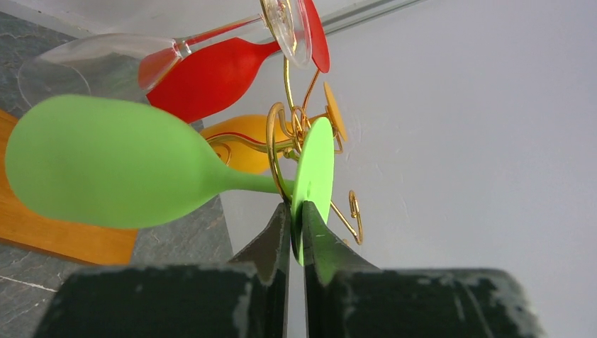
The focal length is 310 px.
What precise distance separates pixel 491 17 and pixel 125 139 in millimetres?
642

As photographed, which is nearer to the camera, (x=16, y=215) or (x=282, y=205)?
(x=282, y=205)

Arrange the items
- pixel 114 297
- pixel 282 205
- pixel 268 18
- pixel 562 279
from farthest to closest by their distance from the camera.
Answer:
pixel 562 279 > pixel 268 18 > pixel 282 205 > pixel 114 297

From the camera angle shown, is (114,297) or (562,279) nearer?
(114,297)

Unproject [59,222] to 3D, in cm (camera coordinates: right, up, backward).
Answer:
(-26.8, -6.0, -34.3)

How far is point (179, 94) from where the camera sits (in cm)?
28.8

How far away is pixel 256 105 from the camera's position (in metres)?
0.689

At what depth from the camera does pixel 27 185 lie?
0.136m

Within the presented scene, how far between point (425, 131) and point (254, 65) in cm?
40.8

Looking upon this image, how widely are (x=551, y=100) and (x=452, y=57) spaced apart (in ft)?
0.592

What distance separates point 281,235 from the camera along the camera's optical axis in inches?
3.89

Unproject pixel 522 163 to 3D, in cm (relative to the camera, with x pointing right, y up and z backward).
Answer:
(39.8, 1.0, -53.3)

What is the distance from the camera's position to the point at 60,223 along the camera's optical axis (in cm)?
34.4

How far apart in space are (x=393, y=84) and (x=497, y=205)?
29.5 centimetres

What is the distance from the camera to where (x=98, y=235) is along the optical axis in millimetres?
382

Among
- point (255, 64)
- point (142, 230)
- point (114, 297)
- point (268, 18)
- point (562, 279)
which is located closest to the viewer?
point (114, 297)

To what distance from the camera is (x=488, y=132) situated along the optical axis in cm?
54.9

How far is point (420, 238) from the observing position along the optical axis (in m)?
0.592

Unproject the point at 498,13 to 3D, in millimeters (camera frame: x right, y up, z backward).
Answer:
(359, 278, -538)

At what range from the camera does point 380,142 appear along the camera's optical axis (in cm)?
60.9

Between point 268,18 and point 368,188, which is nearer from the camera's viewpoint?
point 268,18

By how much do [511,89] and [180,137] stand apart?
1.968 ft

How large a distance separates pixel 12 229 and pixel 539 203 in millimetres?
741
